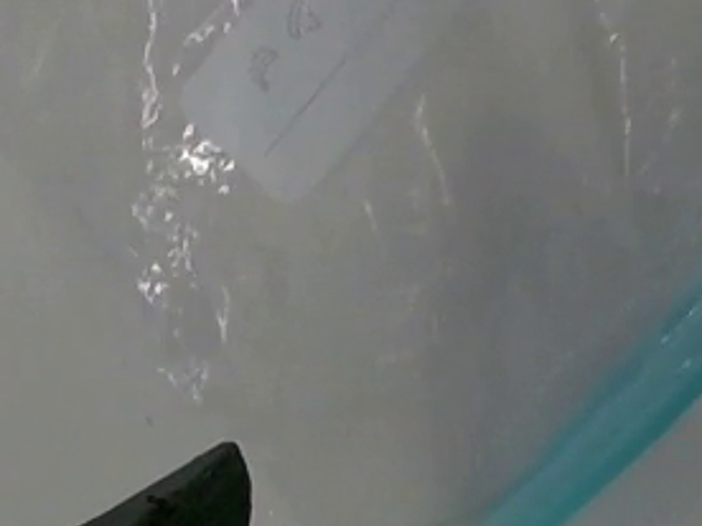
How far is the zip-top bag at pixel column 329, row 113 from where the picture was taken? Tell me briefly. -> Maybe 28 cm.
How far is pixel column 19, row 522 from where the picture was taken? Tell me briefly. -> Maybe 33 cm.
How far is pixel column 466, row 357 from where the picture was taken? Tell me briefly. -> Maybe 26 cm.
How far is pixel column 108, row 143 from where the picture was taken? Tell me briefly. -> Maybe 31 cm.
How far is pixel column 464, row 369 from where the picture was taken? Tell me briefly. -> Maybe 27 cm.
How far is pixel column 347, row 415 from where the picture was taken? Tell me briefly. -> Maybe 28 cm.
